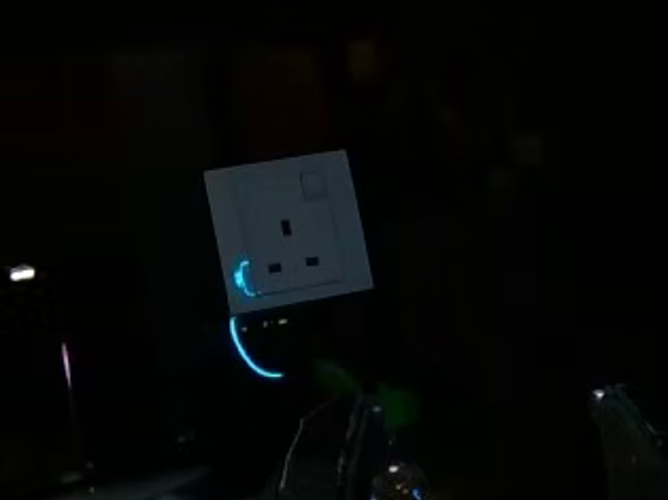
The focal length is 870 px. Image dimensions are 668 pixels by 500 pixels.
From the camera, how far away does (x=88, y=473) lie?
18.96 inches

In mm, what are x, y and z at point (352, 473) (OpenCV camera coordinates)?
(2, 23, 86)

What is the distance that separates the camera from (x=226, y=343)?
49.5 cm

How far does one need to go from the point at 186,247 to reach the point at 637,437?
430 mm

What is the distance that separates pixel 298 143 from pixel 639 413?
1.433 ft

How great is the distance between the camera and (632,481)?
9.1 centimetres

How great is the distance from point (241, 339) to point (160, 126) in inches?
5.23

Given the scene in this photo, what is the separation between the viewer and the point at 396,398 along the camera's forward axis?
1.404 feet

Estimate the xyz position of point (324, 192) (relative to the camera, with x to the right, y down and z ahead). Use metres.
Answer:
(-0.004, -0.034, 0.509)

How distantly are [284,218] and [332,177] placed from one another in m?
0.04

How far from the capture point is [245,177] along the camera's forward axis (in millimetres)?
507

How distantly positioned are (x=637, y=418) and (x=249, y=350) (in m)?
0.41

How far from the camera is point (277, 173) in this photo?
0.51 metres

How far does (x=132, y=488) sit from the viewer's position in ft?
1.19

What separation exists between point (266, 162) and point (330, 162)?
1.47 inches

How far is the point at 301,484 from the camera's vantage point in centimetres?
8.3

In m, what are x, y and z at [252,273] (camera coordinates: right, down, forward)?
(-0.046, 0.014, 0.499)

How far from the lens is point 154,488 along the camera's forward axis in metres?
0.36

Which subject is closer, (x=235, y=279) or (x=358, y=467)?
(x=358, y=467)

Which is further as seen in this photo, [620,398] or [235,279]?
[235,279]
